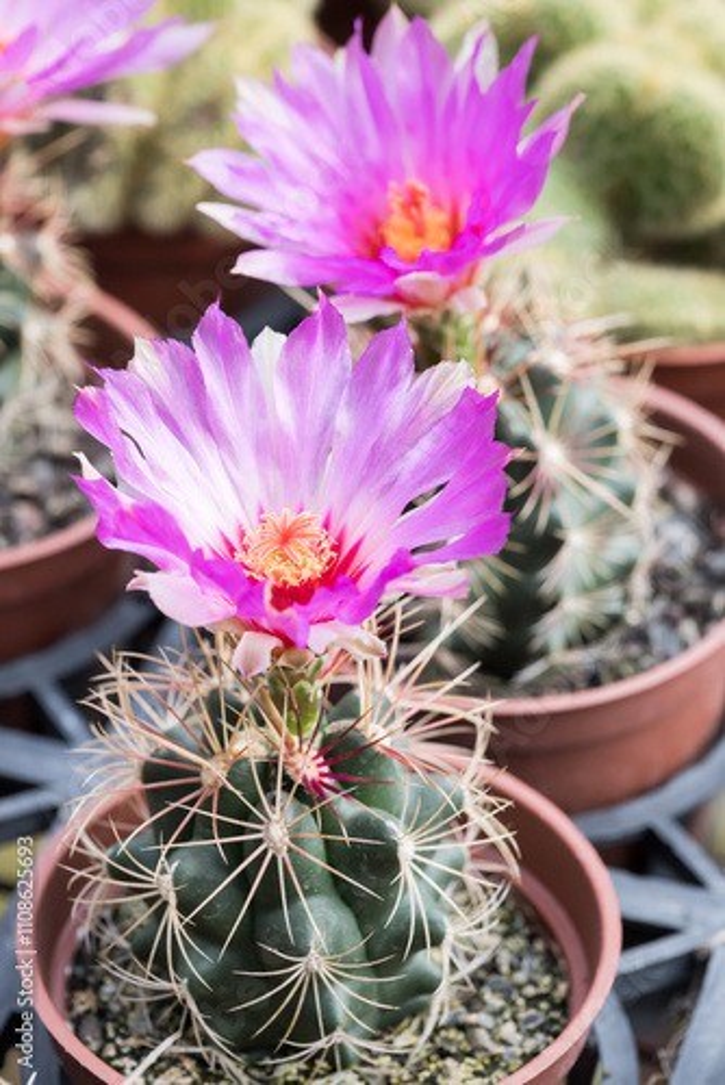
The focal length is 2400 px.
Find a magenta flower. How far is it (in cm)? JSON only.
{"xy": [294, 478], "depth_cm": 33.8}
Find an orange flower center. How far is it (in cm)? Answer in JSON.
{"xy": [287, 550], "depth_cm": 32.7}
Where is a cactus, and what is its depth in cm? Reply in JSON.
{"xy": [291, 856], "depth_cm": 34.1}
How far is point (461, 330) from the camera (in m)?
0.396
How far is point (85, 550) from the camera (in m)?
0.481
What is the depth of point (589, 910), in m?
0.383
